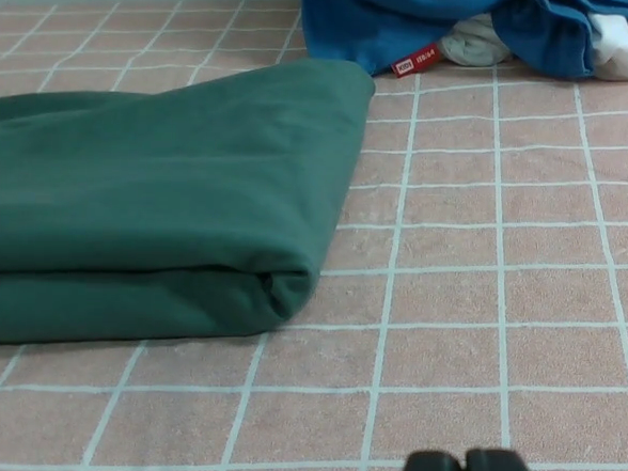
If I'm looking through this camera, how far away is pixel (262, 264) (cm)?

39 cm

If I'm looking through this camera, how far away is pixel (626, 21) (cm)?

55 cm

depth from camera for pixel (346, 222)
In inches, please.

18 in

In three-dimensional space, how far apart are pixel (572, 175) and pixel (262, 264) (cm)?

18 cm

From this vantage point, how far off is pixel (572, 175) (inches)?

19 in

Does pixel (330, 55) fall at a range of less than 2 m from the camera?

Yes

